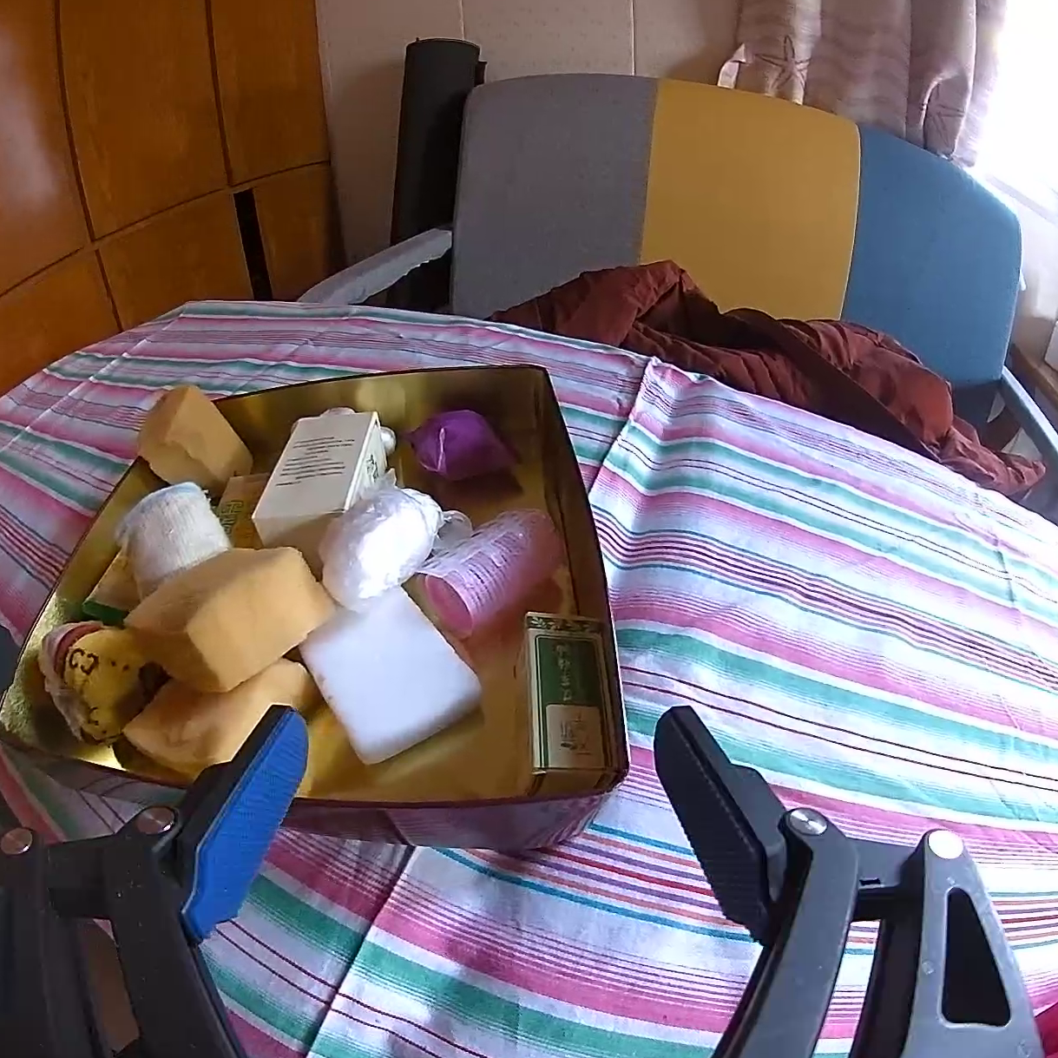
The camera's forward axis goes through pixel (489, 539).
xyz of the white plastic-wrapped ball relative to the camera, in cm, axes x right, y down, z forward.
(-4.3, -0.8, 22.2)
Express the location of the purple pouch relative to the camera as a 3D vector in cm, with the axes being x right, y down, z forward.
(-1.0, -7.3, 31.9)
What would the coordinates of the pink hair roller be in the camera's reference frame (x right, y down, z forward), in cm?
(0.7, 0.3, 24.0)
